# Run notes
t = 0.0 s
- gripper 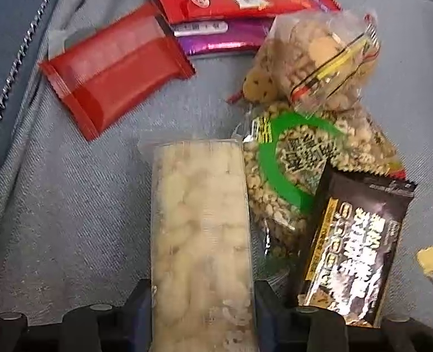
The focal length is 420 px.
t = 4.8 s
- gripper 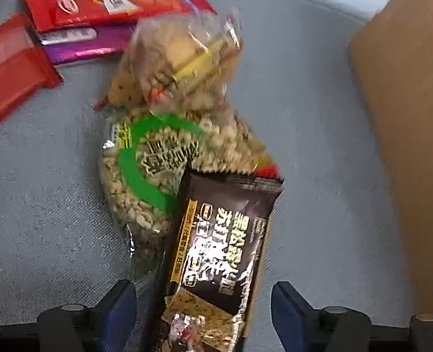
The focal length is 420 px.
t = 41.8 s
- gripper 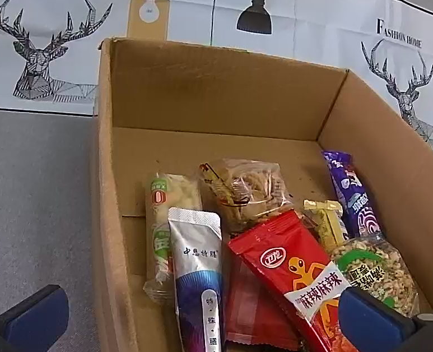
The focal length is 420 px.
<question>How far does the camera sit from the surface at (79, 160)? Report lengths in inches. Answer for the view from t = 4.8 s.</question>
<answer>It's about 8.8 inches away.</answer>
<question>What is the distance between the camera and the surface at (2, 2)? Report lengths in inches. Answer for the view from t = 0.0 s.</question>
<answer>Depth: 6.8 inches.</answer>
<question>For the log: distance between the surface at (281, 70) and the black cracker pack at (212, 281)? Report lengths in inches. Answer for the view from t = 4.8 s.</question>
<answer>Around 7.5 inches.</answer>
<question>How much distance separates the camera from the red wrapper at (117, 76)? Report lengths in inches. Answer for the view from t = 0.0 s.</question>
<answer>That's 9.0 inches.</answer>
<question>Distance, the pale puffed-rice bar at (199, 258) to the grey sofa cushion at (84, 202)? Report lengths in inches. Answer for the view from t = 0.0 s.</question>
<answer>Close to 3.6 inches.</answer>
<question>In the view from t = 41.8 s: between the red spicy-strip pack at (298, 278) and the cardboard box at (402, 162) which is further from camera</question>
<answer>The cardboard box, I'd say.</answer>
